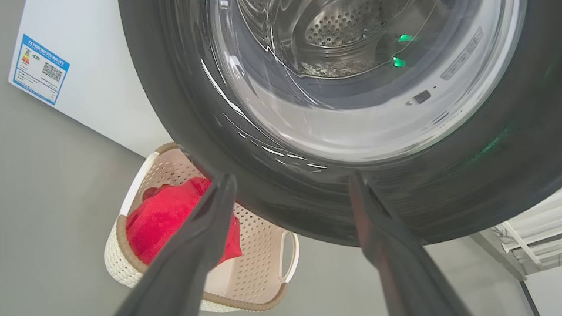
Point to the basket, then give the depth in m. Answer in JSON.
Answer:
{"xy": [245, 280], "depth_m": 0.572}

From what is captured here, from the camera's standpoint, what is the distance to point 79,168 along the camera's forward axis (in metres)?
0.497

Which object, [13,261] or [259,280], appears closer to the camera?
[13,261]

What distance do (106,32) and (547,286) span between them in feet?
9.817

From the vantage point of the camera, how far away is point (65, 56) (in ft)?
1.393

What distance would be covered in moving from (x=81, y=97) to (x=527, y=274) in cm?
299.4

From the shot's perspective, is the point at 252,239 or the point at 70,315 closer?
the point at 70,315

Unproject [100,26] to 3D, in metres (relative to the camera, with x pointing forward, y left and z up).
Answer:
(0.389, 0.251, 0.183)

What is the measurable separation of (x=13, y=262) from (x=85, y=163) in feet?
0.598

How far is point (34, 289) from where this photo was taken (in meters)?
0.392

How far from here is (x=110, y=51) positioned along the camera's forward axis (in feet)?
1.369

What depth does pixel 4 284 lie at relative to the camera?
0.371 m

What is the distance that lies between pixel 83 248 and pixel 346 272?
0.776m

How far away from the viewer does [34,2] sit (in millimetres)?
364

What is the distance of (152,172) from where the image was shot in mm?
441

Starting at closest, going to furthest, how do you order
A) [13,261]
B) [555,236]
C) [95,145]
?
[13,261] → [95,145] → [555,236]

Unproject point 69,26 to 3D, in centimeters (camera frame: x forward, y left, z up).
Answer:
(38.9, 29.4, 18.3)

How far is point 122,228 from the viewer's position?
385 millimetres
